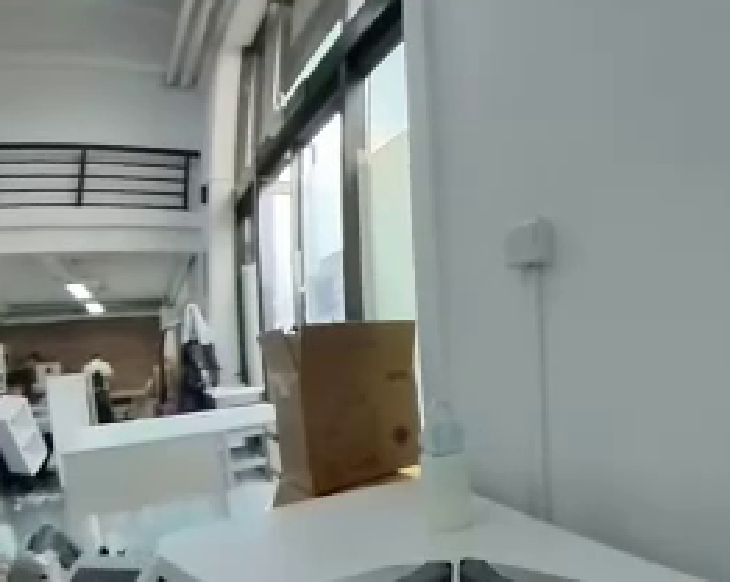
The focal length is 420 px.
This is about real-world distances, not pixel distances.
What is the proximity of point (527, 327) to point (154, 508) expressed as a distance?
1.677m

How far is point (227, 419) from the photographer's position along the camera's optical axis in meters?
1.983

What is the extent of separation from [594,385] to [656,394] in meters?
0.114

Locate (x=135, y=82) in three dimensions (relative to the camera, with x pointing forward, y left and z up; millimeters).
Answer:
(5064, 2966, 2690)

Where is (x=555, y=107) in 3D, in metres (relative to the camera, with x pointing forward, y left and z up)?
(0.721, -0.344, 0.358)

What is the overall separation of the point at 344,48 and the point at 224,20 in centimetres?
306.1

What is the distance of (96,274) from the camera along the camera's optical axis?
569.3 centimetres

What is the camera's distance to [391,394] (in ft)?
3.723

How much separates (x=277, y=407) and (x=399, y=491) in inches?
18.19

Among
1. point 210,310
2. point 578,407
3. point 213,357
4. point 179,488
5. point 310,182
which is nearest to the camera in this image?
point 578,407

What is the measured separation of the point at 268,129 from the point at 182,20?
96.61 inches

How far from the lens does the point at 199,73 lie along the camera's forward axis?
5231 millimetres

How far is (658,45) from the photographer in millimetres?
534

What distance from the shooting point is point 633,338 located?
568mm

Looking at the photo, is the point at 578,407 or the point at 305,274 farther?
the point at 305,274

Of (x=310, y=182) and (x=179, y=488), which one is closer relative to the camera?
(x=179, y=488)

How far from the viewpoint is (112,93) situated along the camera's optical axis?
4941 mm

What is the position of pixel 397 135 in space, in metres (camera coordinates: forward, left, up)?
(1.897, -0.132, 0.713)

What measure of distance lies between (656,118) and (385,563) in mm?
796

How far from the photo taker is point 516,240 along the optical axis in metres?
0.781

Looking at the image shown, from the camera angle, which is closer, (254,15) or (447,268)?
(447,268)

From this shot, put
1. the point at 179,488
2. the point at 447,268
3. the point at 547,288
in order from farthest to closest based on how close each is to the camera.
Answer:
the point at 179,488, the point at 447,268, the point at 547,288

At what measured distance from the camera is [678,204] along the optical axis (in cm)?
51.4
